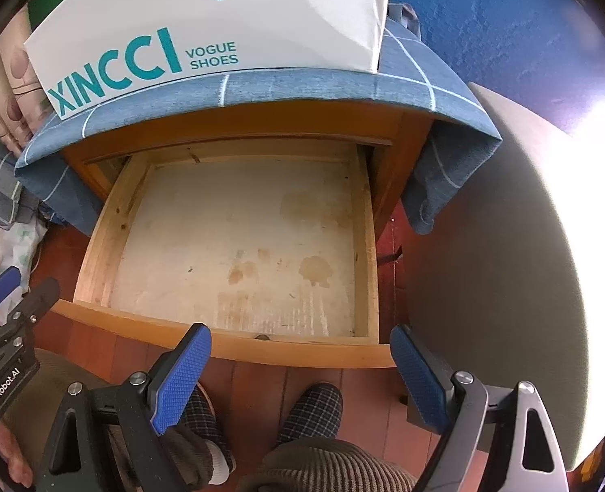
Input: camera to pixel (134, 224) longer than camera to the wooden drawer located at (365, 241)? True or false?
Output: true
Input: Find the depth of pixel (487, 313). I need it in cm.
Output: 22.6cm
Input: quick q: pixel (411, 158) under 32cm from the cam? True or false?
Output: true
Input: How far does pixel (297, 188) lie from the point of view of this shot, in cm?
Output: 40.0cm
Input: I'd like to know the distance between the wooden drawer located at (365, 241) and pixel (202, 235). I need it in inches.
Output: 9.4in
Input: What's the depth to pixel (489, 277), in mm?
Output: 230mm
